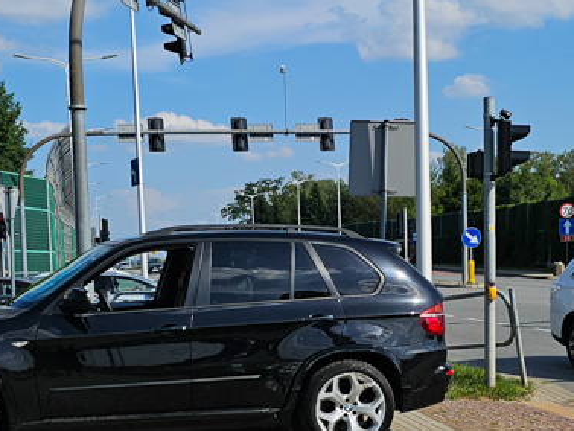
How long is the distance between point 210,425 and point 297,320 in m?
1.04

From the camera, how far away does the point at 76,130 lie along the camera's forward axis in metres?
12.4

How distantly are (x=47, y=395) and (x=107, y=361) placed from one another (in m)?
0.49

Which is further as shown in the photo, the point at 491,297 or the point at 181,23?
the point at 181,23

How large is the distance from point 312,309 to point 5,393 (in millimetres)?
2394

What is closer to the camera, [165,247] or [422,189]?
[165,247]

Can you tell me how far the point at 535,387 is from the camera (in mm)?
11229

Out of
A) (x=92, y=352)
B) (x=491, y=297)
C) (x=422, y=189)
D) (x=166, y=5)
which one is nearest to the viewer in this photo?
(x=92, y=352)

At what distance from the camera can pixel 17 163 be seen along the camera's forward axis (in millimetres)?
75221

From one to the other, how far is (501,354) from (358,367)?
8.42 metres

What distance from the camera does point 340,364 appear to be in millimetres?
7777

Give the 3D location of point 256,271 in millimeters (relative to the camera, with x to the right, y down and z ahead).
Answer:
(-239, 444, 7922)

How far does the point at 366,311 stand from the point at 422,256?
15.9 feet

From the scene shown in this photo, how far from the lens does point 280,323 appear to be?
7.75 m

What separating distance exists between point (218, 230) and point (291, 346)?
1144 millimetres

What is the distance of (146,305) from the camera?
25.6 ft

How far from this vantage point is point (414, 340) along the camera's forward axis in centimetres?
806

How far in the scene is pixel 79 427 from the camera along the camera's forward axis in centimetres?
736

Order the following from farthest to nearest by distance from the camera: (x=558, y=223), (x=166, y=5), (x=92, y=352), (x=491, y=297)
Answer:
(x=558, y=223) → (x=166, y=5) → (x=491, y=297) → (x=92, y=352)

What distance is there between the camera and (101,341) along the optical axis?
24.3 feet

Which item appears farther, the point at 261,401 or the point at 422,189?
the point at 422,189

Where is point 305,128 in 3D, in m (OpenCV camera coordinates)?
(0.62, -2.94, 34.99)

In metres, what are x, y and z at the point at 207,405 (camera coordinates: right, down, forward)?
(-0.60, 1.44, 7.59)
